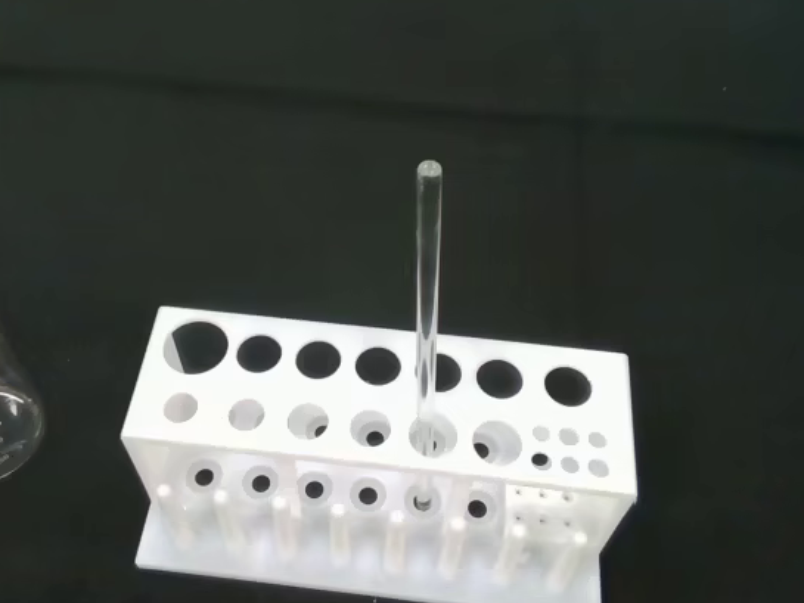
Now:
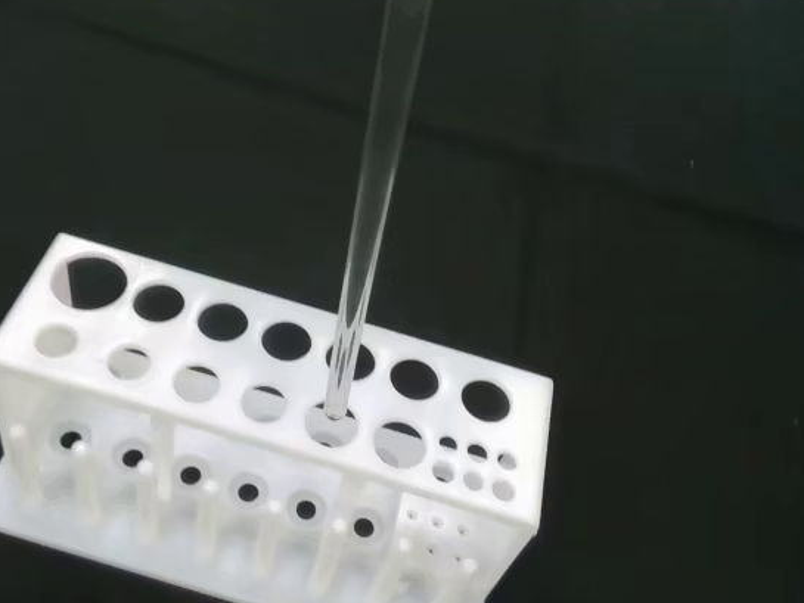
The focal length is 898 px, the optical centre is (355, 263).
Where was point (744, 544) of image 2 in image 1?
out of view
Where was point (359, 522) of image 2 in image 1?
[472, 504]
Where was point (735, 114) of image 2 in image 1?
[761, 28]
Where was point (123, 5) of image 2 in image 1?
[155, 51]
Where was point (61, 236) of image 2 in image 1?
[162, 309]
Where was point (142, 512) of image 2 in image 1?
[282, 536]
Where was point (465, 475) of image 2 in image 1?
[561, 460]
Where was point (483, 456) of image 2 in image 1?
[574, 438]
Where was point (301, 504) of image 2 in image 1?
[417, 499]
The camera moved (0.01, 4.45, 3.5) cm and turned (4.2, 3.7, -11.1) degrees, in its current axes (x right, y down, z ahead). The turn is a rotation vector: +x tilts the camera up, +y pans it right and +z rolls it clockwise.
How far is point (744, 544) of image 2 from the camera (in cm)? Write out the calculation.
Match in image 1: out of view, so can't triangulate
Estimated depth ≈ 46.3 cm
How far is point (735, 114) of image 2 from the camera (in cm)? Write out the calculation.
Match in image 1: (761, 28)
Lens distortion: small
Corrected for the turn = (761, 28) rotated by (-4.2, -3.7, 11.1) degrees = (718, 175)
Disparity in y = 175 - 114 = 61 px
Pixels from centre = 175 - 263 = -88 px
Depth = (focal length · move down - pixels from centre · move ahead) / disparity = (898 · 4.45 - (-88) · 3.5) / 61 = (3996.1 - (-308)) / 61 = 4304.1 / 61 = 70.6 cm
